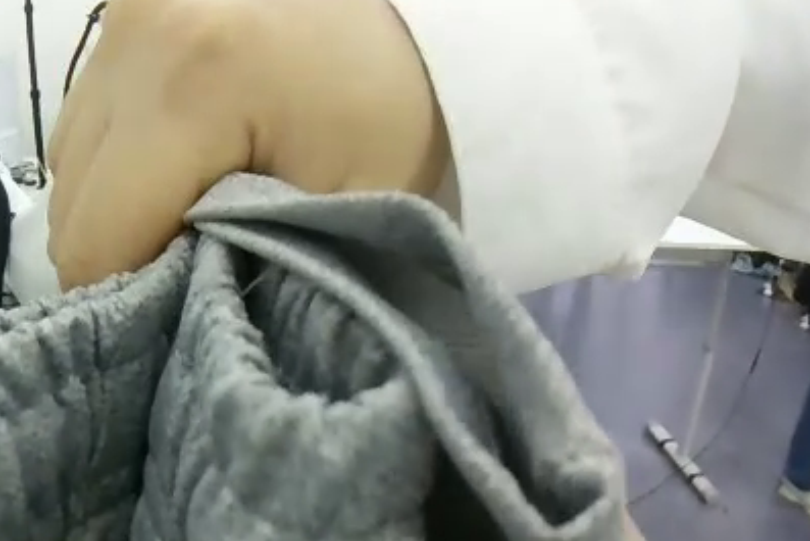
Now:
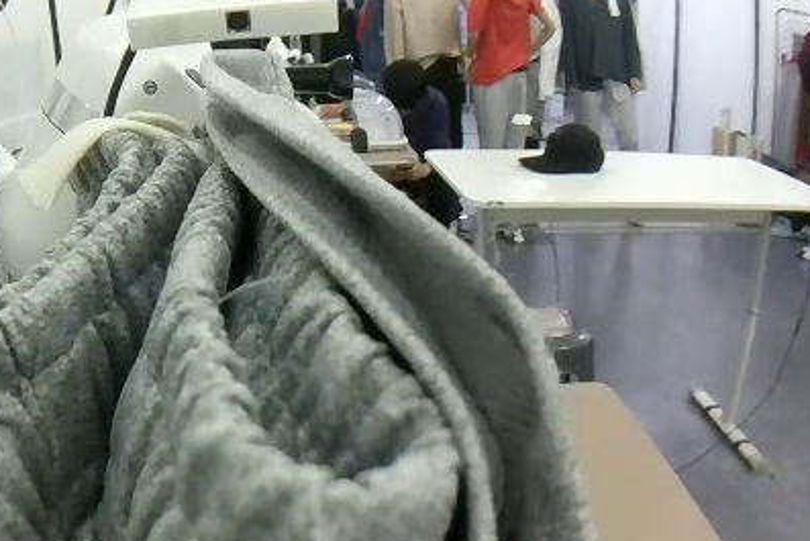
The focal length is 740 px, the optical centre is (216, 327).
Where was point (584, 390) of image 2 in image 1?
hidden
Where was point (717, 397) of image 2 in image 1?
[672, 430]
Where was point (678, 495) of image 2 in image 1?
[626, 529]
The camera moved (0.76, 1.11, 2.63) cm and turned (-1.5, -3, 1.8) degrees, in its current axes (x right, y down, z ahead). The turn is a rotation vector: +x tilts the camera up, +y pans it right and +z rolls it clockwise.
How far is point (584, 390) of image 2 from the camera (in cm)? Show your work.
Same point in image 1: hidden, so can't triangulate
Estimated depth: about 80.0 cm
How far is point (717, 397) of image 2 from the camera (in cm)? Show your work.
Same point in image 1: (672, 430)
Lens distortion: too large to triangulate
Estimated depth: about 220.9 cm
